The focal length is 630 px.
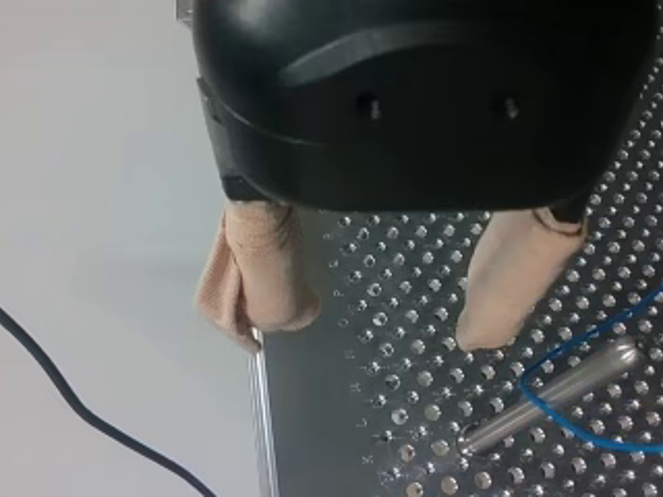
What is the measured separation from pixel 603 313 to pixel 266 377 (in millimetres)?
226

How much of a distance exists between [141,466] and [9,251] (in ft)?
0.500

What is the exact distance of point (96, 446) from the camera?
1.099 ft

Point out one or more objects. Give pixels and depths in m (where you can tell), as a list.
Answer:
- cable (632,311)
- metal post (550,398): 0.260 m

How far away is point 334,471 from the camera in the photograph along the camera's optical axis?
332 mm

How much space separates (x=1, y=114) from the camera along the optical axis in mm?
427

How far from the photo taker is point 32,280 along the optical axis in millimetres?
373

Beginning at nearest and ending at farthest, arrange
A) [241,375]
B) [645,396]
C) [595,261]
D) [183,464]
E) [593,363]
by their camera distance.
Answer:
[593,363], [183,464], [241,375], [645,396], [595,261]

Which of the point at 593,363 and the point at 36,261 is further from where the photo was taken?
the point at 36,261

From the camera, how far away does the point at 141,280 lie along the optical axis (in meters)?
0.384

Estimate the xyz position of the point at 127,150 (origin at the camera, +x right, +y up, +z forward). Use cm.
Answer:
(-13.6, 6.6, 43.0)

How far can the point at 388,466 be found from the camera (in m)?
0.337

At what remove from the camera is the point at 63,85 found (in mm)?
448

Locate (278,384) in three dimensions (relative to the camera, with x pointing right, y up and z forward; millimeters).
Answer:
(-29, -76, 350)

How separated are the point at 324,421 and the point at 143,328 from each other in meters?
0.118

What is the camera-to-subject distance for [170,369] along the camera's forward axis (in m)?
0.359

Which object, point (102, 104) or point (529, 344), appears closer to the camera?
point (529, 344)

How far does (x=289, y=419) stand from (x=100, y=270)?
14.6 centimetres
